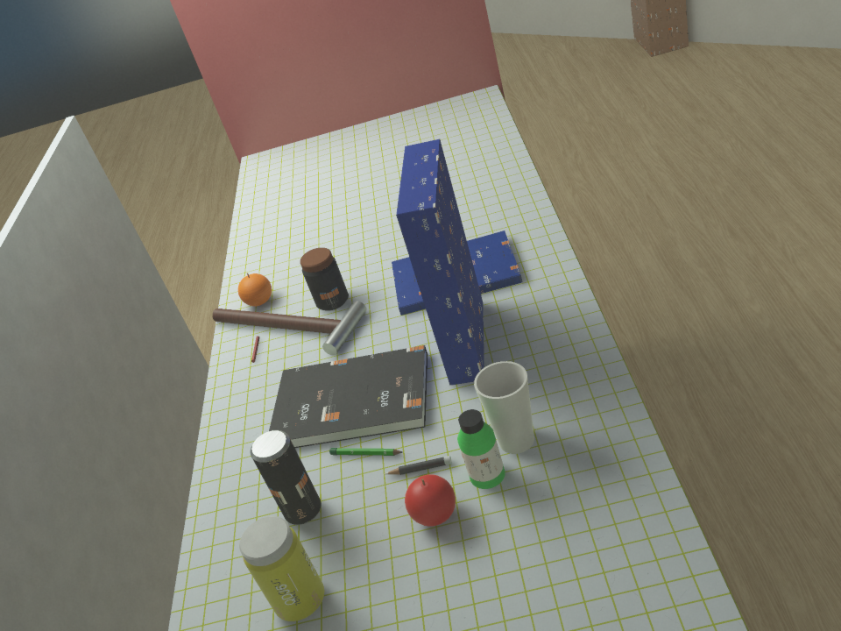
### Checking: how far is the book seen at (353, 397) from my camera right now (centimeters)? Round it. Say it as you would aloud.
one hundred twenty-nine centimetres

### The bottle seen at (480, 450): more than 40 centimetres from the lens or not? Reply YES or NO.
YES

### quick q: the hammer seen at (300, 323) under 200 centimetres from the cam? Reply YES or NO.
YES

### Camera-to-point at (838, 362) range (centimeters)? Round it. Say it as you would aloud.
two hundred thirty-five centimetres

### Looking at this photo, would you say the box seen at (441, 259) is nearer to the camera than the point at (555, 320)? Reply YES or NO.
YES

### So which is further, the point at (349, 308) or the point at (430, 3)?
the point at (430, 3)

